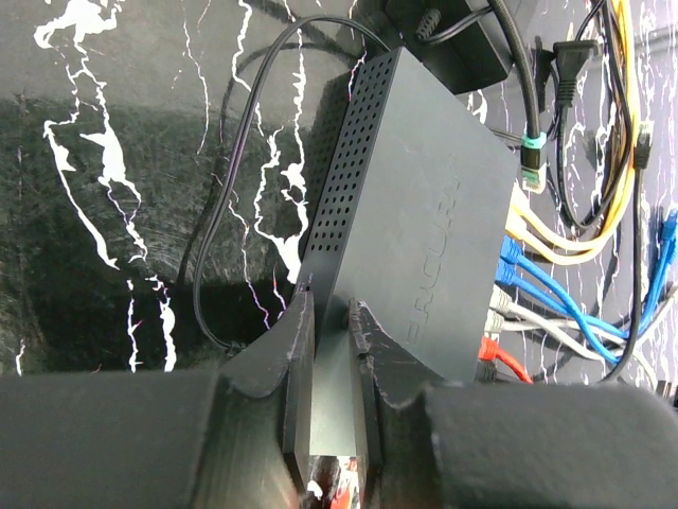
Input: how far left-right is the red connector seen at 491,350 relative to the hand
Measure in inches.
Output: right 3.5
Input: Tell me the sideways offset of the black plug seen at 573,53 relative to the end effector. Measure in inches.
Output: right 6.6
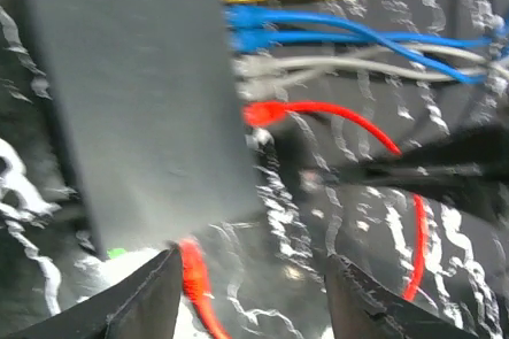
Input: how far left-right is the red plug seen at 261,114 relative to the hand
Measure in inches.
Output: right 0.1
